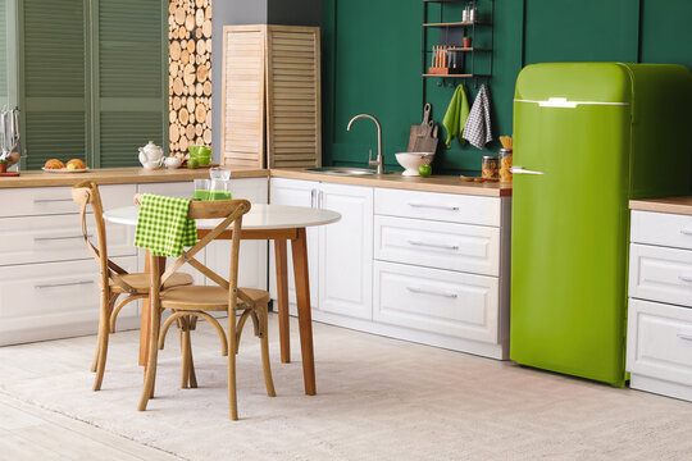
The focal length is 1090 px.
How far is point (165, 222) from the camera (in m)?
3.836
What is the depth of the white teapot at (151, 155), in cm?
586.3
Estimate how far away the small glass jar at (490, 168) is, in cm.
532.4
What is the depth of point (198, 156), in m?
5.992
